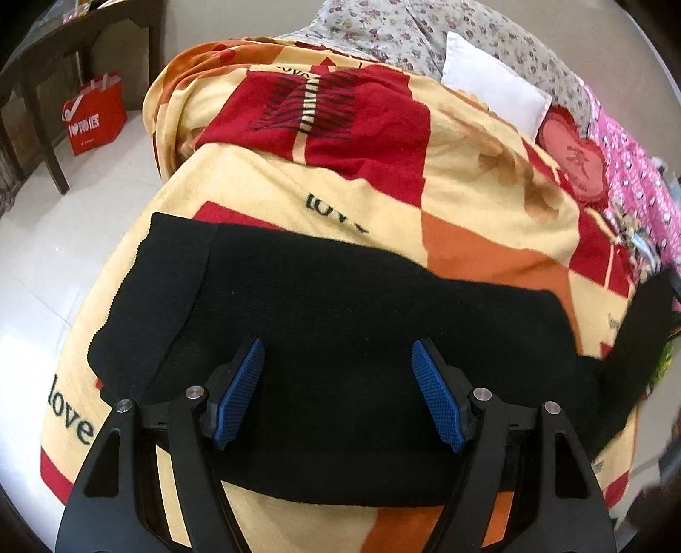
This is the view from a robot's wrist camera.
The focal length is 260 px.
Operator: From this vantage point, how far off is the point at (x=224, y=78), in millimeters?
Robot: Estimated at 271 millimeters.
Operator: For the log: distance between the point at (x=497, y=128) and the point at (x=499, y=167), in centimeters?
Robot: I'd say 16.9 centimeters.
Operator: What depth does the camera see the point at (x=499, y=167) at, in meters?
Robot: Looks like 0.237 meters.
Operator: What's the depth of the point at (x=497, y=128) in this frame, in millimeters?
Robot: The camera is 321 millimeters from the point at (x=497, y=128).
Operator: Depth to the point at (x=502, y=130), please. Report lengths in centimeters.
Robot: 32.6 centimeters.
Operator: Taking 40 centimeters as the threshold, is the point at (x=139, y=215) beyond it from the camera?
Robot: No.
